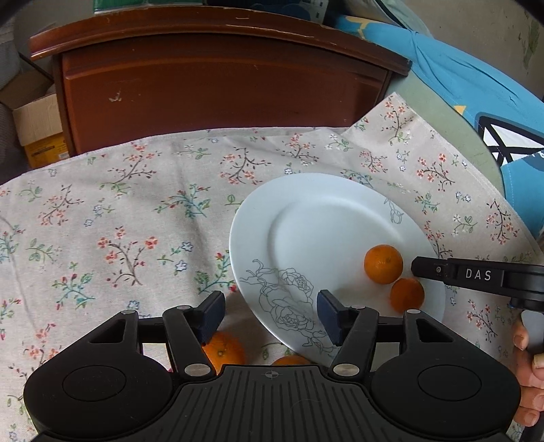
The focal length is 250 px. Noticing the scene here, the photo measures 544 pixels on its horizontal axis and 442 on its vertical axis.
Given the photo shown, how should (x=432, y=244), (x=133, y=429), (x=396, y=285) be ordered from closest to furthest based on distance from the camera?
(x=133, y=429), (x=396, y=285), (x=432, y=244)

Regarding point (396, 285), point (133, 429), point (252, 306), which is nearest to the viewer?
point (133, 429)

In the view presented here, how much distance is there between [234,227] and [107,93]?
20.8 cm

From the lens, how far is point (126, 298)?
0.15m

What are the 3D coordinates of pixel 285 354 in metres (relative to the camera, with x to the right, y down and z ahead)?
(0.008, 0.078, 0.155)

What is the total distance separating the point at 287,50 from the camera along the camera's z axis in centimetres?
23.7

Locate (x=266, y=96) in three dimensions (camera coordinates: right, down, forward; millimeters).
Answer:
(-8, -173, 284)

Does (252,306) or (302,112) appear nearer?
(252,306)

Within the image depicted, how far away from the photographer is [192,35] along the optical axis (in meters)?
0.19

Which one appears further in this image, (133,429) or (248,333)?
(248,333)

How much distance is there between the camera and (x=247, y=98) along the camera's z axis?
0.907 feet

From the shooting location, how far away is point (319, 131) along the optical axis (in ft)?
1.14

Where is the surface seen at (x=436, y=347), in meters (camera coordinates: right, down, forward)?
(0.051, 0.035, 0.062)

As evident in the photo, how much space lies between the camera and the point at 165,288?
166mm

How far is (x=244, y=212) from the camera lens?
18.8 centimetres

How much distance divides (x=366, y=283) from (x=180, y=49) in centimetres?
28.4

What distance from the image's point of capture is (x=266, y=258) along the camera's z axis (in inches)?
7.01

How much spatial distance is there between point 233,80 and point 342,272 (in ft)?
0.78

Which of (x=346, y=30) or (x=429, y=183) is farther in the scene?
(x=346, y=30)

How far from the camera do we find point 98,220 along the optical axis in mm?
189

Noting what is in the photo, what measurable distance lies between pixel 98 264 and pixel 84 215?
60 millimetres

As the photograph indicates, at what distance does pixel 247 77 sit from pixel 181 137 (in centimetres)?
10.4

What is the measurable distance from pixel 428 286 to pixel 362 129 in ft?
0.87
